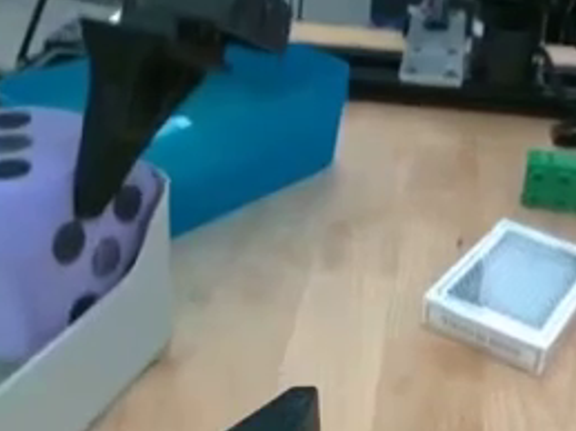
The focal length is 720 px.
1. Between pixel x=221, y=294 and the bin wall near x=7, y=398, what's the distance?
Approximately 14.6 centimeters.
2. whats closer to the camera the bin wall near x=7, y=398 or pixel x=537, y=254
The bin wall near x=7, y=398.
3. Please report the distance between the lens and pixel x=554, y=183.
Approximately 43.7 centimeters.
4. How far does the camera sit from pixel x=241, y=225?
Approximately 44.0 centimeters.
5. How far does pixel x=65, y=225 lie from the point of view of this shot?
Approximately 28.4 centimeters.
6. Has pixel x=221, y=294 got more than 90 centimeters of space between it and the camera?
No.
